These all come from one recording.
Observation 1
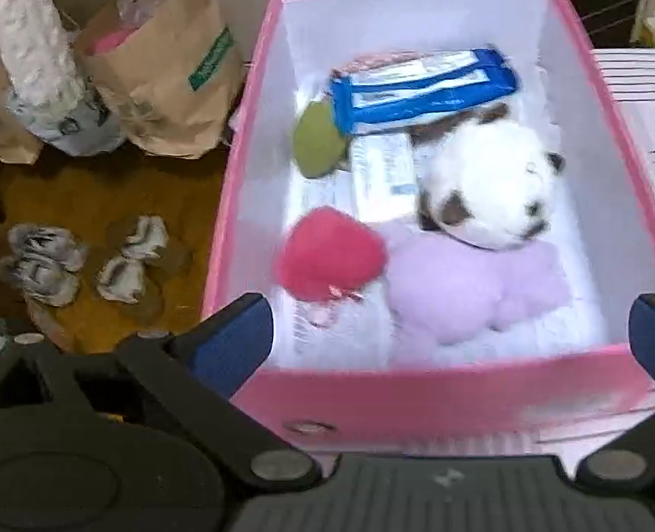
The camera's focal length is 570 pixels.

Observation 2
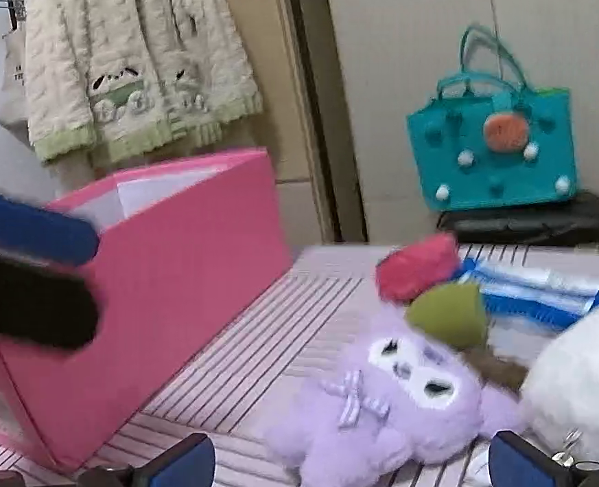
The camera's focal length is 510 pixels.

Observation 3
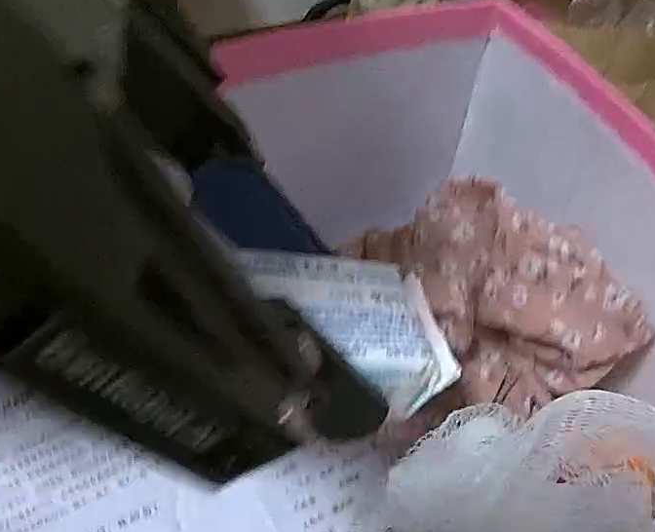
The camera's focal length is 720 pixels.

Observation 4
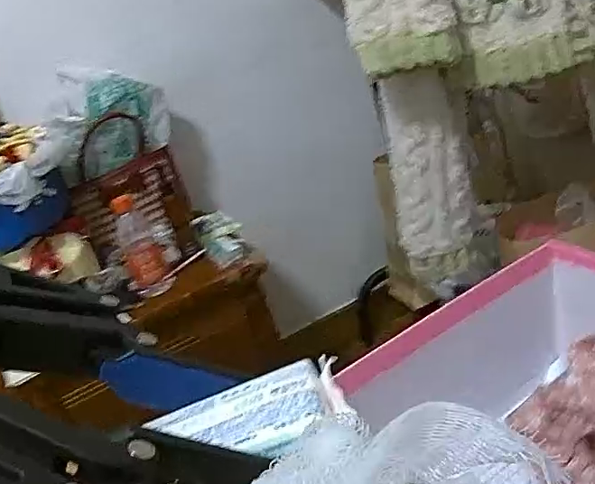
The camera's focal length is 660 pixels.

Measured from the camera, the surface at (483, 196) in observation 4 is 57.8 inches away.
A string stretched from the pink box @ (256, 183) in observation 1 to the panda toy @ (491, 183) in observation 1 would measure 5.1 inches.
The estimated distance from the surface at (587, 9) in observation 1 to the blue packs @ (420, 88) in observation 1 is 28.6 inches.
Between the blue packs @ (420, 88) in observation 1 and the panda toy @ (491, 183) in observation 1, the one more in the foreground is the panda toy.
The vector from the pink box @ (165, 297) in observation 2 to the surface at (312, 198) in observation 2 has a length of 42.8 inches.
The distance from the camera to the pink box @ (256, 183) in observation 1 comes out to 12.7 inches.
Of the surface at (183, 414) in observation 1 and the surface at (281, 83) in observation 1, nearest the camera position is the surface at (183, 414) in observation 1.
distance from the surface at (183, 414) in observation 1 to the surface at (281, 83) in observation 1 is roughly 13.6 inches
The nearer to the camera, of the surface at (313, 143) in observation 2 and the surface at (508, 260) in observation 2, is the surface at (508, 260) in observation 2.
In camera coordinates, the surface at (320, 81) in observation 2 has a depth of 53.4 inches.
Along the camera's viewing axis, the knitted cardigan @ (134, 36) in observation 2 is 40.2 inches out.
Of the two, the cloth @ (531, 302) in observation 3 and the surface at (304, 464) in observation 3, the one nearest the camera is the cloth @ (531, 302) in observation 3.
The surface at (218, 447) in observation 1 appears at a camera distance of 2.8 inches.
